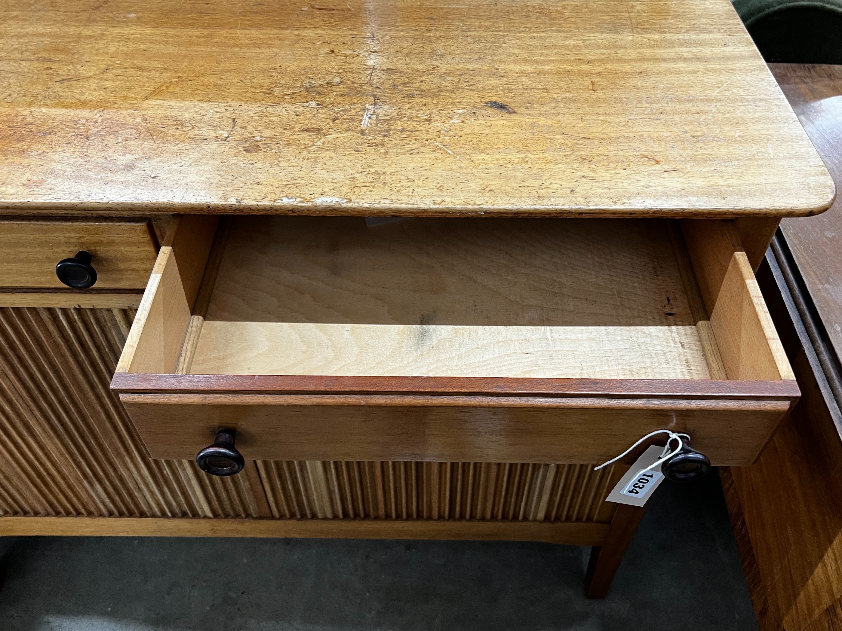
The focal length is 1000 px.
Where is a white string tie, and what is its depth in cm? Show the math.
Pixel: (662, 452)
Edge pixels: (594, 470), (689, 436)
Apparent size = √((689 - 594)² + (470 - 436)²) = 101 px
Real size ≈ 7.7 cm
Distance = focal length × real size / apparent size = 1000 × 7.7 / 101 = 76.2 cm
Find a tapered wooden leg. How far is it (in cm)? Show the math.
Pixel: (611, 550)
Edge pixels: (588, 597), (633, 506)
Apparent size = √((633 - 588)² + (597 - 506)²) = 102 px
Real size ≈ 11.7 cm
Distance = focal length × real size / apparent size = 1000 × 11.7 / 102 = 114.7 cm
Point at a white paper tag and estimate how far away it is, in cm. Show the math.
Pixel: (637, 482)
Edge pixels: (620, 503), (662, 447)
Apparent size = √((662 - 620)² + (503 - 447)²) = 70 px
Real size ≈ 5.7 cm
Distance = focal length × real size / apparent size = 1000 × 5.7 / 70 = 81.4 cm
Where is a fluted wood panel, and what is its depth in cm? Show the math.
Pixel: (437, 490)
Edge pixels: (265, 488), (606, 493)
Apparent size = √((606 - 265)² + (493 - 488)²) = 341 px
Real size ≈ 36.7 cm
Distance = focal length × real size / apparent size = 1000 × 36.7 / 341 = 107.6 cm
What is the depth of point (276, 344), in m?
0.872
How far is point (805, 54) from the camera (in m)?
1.250
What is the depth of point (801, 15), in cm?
120.6
